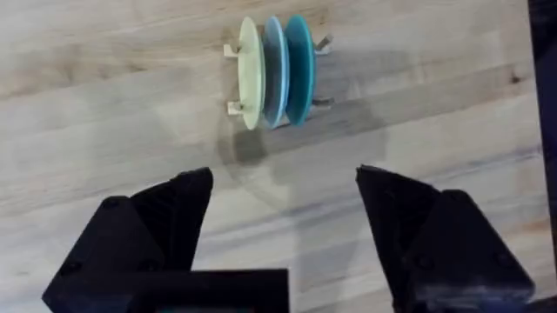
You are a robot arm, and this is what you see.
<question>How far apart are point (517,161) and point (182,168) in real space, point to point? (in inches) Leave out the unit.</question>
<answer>18.2</answer>
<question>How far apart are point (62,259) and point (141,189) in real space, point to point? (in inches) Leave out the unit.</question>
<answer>5.3</answer>
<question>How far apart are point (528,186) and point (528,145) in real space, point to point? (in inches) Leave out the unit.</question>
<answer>2.3</answer>
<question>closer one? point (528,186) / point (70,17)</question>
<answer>point (70,17)</answer>
